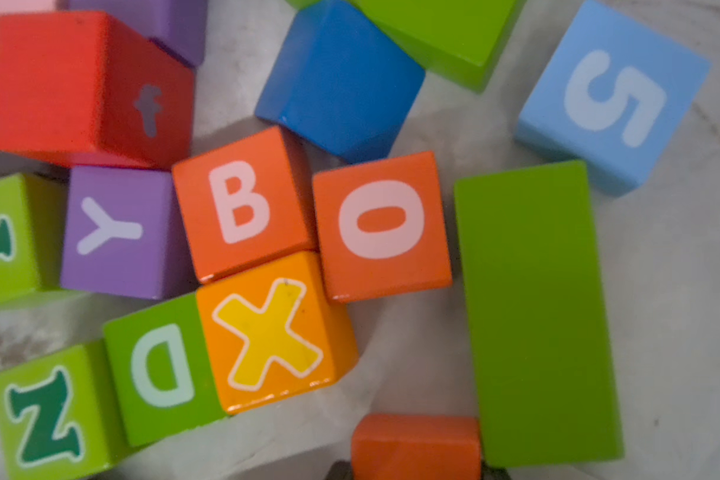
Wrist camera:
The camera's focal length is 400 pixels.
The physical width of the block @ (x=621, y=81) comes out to 2.9 centimetres.
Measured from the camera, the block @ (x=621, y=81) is 8.5 centimetres away.
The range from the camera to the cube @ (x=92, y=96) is 8.6 centimetres.
